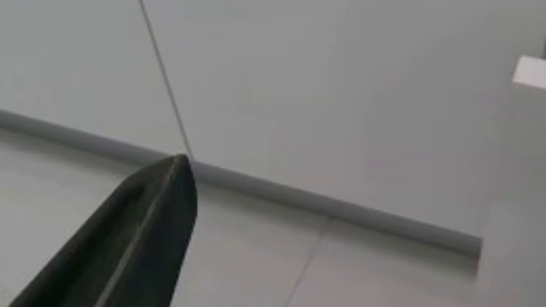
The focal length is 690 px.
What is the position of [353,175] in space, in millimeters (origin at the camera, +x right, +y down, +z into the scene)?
(89, 23, 761)

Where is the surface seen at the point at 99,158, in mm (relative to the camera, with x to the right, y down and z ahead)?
(-236, 8, 1025)

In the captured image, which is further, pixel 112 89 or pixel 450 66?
pixel 112 89

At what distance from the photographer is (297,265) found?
874 millimetres

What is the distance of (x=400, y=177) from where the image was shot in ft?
2.40

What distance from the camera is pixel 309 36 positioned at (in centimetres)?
65.3

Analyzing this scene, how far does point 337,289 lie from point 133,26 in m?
0.38

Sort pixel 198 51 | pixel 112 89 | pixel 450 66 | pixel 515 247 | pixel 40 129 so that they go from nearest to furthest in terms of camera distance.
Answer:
1. pixel 515 247
2. pixel 450 66
3. pixel 198 51
4. pixel 112 89
5. pixel 40 129

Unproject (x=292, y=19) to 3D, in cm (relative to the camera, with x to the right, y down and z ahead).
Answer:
(2.0, -12.1, 64.8)

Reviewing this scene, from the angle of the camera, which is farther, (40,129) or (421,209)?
(40,129)

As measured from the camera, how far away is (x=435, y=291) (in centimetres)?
81.5

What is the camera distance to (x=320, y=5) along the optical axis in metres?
0.62

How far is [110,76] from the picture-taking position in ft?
2.69

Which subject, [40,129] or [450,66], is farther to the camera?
[40,129]

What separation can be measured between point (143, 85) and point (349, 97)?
9.77 inches

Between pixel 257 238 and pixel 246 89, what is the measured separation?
0.25m

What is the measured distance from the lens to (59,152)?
3.433 ft

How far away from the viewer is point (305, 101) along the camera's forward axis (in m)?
0.72

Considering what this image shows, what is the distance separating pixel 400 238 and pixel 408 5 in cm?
37.9

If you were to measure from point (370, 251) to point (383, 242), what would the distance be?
0.02 metres

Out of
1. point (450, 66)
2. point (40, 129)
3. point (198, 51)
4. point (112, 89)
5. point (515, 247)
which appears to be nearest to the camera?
point (515, 247)

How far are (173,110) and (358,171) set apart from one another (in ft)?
0.73

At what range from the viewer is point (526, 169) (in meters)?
0.30
